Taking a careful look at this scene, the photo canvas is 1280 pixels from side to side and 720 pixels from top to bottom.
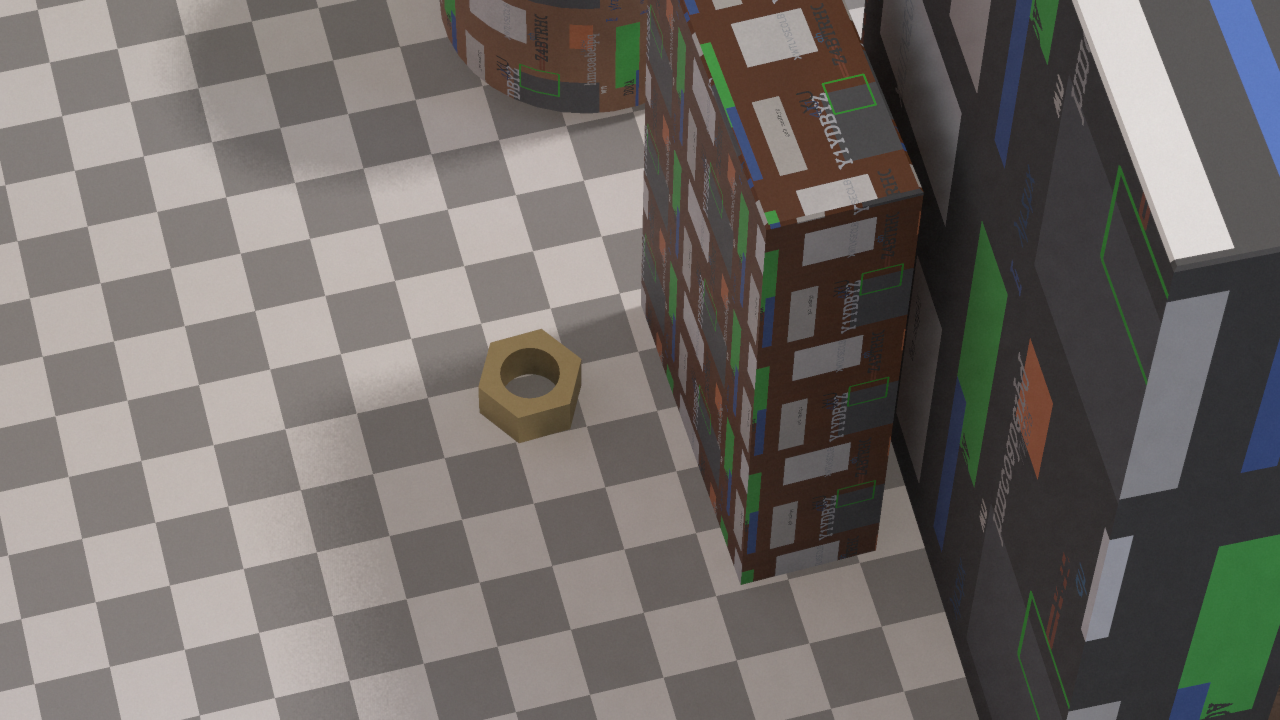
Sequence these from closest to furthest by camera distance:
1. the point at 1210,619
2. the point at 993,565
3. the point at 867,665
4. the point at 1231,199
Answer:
1. the point at 1231,199
2. the point at 1210,619
3. the point at 993,565
4. the point at 867,665

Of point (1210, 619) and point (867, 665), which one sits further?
point (867, 665)

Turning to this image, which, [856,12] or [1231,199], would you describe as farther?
[856,12]

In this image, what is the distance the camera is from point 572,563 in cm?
99.7

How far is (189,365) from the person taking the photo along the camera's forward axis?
40.53 inches

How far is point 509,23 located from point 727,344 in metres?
0.157

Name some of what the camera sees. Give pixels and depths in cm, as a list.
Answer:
- nut (526, 361): 102.4 cm

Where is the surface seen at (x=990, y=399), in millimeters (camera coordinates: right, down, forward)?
(84, 9, 889)

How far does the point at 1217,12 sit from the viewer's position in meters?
0.747

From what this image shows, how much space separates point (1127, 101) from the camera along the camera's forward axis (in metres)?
0.735

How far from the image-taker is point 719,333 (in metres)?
0.937

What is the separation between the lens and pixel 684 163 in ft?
3.047

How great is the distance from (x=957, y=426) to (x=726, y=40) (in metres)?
0.121

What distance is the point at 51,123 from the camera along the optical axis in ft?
3.522

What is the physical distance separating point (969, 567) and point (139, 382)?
241 mm

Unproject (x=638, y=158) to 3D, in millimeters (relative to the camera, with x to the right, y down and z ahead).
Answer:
(0, -58, 1069)

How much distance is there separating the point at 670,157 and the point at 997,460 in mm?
121

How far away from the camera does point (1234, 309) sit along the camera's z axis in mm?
731
